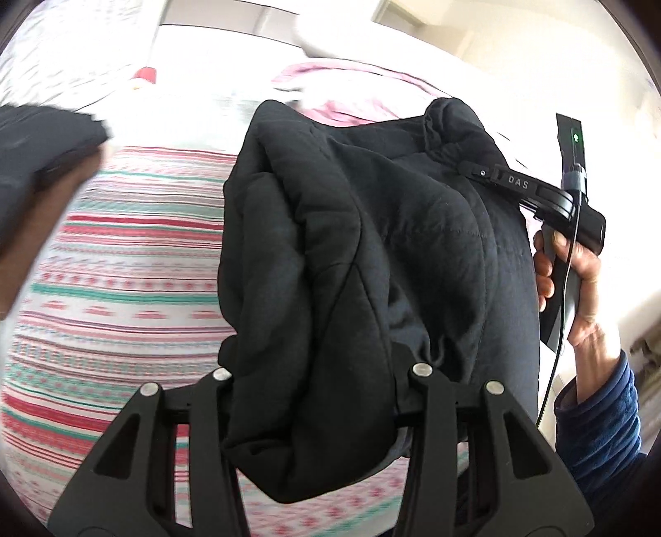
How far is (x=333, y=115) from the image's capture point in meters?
0.46

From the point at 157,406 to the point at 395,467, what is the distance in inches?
12.65

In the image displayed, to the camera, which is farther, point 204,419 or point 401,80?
point 401,80

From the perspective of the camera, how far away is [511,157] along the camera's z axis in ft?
1.66

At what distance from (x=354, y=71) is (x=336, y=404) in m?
0.59

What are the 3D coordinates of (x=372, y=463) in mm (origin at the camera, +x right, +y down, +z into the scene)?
(17, 66, 62)

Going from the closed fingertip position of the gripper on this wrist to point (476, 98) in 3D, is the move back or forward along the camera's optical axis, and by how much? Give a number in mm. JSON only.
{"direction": "forward", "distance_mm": 319}

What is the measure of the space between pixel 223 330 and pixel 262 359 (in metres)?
0.25

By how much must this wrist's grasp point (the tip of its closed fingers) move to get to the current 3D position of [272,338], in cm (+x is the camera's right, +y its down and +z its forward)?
(-1.7, -0.8, -4.7)

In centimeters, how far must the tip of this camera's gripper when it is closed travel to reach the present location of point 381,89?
53.9

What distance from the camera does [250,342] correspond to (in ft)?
0.27

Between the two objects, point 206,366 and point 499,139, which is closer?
point 206,366

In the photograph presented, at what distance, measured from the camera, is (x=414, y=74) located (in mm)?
445

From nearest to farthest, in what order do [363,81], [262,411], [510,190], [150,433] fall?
[150,433] < [262,411] < [510,190] < [363,81]

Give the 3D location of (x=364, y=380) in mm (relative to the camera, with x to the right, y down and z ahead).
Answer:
(14, 38, 73)

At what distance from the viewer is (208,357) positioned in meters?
0.27

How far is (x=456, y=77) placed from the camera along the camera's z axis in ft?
1.40

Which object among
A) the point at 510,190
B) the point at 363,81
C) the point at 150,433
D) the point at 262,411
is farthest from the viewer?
the point at 363,81

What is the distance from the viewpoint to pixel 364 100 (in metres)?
0.45

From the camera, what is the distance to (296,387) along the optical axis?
0.08 metres

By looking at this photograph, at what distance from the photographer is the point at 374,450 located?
2.53 inches

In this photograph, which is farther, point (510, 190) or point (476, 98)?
point (476, 98)

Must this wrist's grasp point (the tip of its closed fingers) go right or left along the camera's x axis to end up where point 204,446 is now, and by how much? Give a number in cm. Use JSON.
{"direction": "left", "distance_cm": 3.2}

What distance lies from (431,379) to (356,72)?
22.85 inches

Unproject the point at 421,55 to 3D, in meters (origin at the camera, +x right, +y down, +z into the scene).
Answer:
(0.225, -0.465, 0.399)

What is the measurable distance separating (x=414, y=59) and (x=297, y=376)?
0.64 metres
